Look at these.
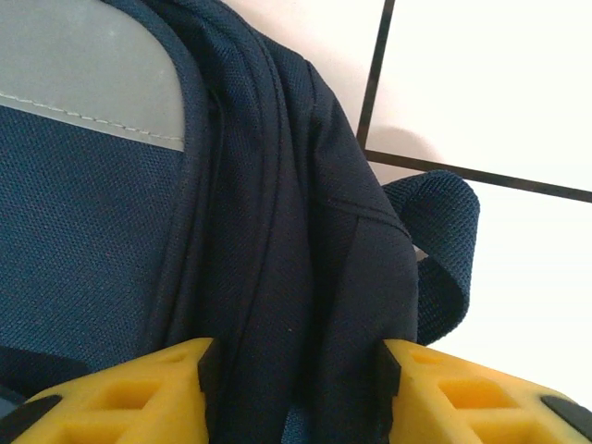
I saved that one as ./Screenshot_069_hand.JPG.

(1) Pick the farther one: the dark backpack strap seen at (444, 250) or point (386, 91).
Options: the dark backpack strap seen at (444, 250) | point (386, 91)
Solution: point (386, 91)
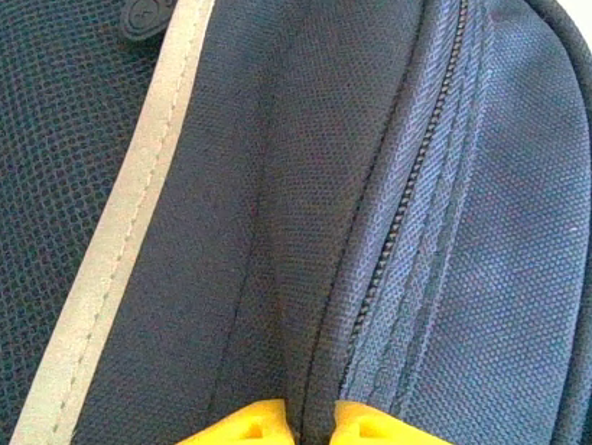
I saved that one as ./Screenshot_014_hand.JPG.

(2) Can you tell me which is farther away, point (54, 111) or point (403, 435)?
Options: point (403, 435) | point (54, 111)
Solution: point (54, 111)
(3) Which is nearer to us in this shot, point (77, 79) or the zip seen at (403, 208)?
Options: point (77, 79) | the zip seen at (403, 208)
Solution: the zip seen at (403, 208)
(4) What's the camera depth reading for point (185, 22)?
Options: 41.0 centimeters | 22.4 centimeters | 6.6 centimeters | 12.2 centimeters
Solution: 12.2 centimeters
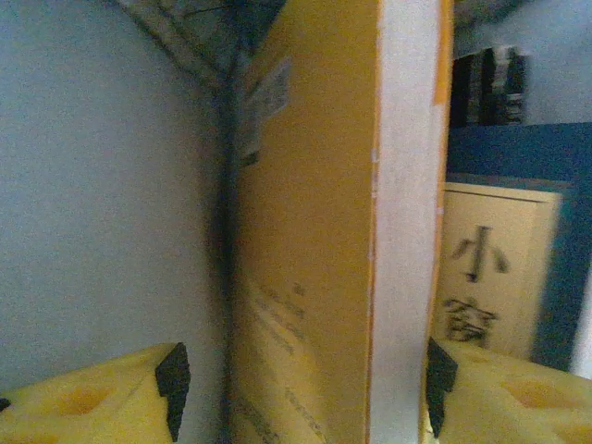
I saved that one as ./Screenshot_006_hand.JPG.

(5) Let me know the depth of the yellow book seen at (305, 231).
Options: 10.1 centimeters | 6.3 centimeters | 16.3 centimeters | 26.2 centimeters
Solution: 10.1 centimeters
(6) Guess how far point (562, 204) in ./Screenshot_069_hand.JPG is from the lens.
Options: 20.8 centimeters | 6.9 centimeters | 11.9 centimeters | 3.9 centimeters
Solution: 11.9 centimeters
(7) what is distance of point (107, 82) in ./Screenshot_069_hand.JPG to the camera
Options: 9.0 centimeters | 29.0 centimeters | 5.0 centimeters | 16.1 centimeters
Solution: 9.0 centimeters
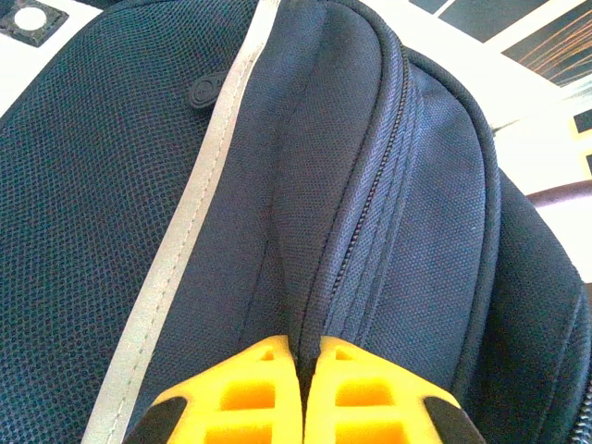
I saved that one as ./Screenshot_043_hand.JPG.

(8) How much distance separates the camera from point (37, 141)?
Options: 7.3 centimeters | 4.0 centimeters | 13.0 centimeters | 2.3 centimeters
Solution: 13.0 centimeters
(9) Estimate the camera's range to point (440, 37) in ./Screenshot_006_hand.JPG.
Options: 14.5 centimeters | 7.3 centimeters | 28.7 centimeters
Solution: 7.3 centimeters
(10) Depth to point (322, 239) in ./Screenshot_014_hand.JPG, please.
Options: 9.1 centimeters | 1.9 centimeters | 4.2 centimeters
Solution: 9.1 centimeters
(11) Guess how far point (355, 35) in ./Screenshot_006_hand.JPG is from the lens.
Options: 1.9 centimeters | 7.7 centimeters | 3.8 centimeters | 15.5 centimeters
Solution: 7.7 centimeters
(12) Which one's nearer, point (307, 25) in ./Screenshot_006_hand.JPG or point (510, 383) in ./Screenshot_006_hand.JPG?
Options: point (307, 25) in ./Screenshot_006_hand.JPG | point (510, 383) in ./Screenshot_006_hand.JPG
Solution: point (510, 383) in ./Screenshot_006_hand.JPG
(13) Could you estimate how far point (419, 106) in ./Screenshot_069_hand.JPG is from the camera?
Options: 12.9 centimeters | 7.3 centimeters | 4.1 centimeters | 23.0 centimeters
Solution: 12.9 centimeters
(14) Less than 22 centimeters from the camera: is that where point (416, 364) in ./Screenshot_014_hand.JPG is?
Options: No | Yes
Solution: Yes
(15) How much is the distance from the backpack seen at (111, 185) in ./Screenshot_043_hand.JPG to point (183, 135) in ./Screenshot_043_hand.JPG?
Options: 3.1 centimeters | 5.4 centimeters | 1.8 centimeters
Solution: 3.1 centimeters
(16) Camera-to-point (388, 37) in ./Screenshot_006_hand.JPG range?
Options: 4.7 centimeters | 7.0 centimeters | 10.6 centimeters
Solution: 7.0 centimeters
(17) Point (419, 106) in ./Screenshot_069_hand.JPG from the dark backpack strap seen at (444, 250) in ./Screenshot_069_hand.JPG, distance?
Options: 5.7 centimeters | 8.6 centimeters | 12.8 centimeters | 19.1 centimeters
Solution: 5.7 centimeters
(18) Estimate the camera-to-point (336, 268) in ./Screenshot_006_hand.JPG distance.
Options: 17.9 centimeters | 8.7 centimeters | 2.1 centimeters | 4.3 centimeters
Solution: 8.7 centimeters
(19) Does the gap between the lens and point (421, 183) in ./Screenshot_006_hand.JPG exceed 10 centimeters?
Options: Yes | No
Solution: No
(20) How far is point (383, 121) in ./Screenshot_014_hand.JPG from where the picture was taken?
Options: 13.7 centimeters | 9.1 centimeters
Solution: 9.1 centimeters
